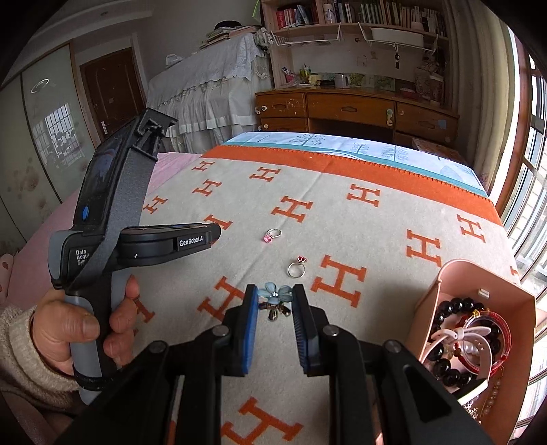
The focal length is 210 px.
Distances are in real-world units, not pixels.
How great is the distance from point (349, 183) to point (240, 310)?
0.272 meters

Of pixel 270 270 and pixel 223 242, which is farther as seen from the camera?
pixel 223 242

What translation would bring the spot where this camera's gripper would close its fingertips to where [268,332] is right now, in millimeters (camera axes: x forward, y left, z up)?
(31, 5, -44)

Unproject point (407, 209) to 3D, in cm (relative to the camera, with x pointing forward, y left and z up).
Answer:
(24.3, -18.3, 3.6)

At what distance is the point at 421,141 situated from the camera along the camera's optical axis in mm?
692

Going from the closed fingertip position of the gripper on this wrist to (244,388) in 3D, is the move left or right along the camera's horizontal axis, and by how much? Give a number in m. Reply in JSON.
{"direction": "left", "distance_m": 0.023}

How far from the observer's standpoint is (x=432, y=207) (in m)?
0.239

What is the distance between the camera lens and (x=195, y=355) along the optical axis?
0.062 meters

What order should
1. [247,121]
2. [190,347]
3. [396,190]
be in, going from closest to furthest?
[190,347]
[396,190]
[247,121]

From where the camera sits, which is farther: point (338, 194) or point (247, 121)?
point (247, 121)

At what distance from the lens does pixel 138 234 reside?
0.333 ft

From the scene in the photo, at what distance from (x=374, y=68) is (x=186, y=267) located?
5.445 feet

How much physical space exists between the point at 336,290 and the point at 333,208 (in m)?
0.121

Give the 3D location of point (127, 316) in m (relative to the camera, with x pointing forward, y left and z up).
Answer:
(0.115, 0.105, -0.058)

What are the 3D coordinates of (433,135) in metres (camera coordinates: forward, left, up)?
(0.724, -0.792, 0.501)

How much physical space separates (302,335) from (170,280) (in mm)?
188

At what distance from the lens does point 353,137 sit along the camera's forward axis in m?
1.050

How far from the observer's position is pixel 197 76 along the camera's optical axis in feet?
4.035

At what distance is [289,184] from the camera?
32.3 centimetres

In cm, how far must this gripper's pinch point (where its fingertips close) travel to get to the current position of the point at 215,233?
7.0

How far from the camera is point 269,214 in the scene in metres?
0.274

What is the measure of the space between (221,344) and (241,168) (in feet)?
1.201

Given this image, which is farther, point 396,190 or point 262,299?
point 396,190

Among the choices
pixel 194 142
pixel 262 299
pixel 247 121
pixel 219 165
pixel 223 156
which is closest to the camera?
pixel 262 299

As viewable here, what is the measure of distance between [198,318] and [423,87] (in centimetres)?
155.1

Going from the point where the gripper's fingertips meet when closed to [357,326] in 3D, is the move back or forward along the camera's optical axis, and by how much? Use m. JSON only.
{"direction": "forward", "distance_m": 0.022}

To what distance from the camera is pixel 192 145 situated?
4.999ft
